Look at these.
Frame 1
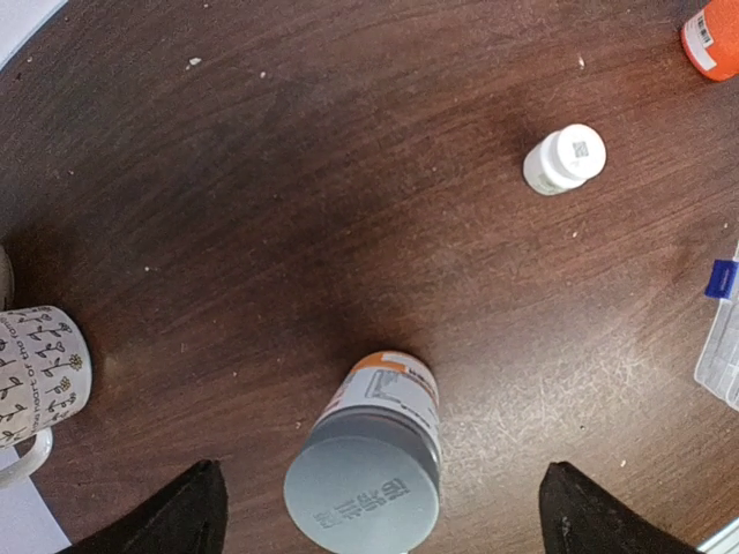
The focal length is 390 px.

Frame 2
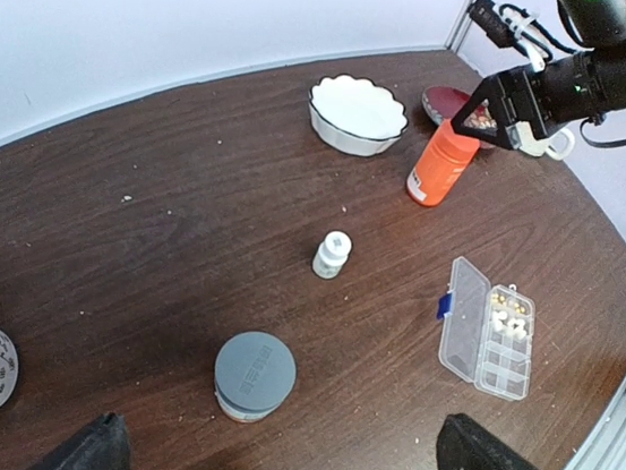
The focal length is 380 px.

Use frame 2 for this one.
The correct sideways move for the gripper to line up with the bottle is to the right.
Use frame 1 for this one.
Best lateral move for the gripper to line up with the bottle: right.
